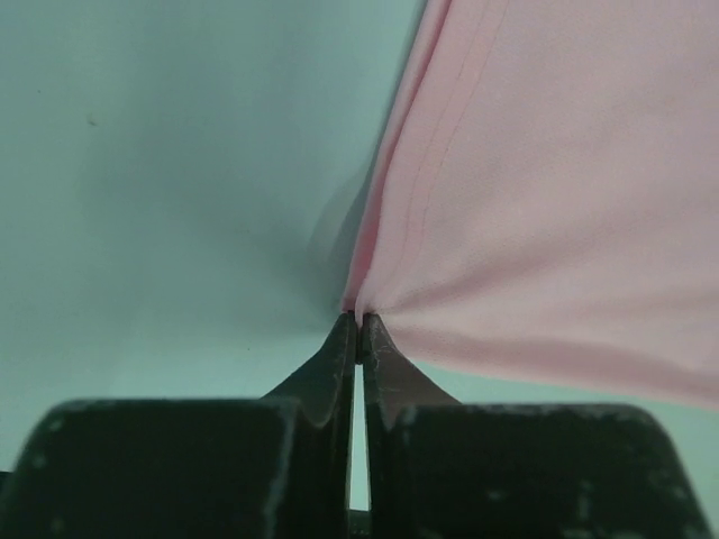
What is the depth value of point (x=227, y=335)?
It's about 142 mm away.

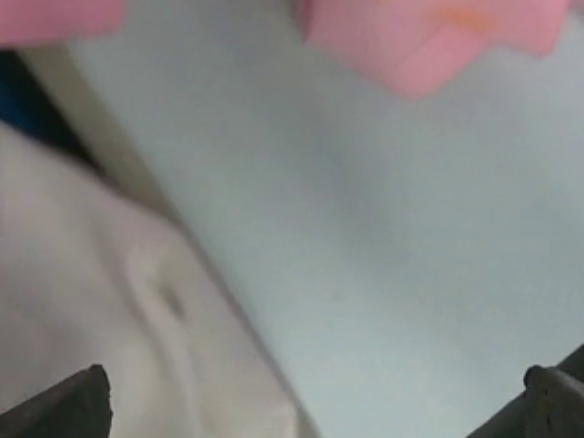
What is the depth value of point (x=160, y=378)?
It's about 164 mm away.

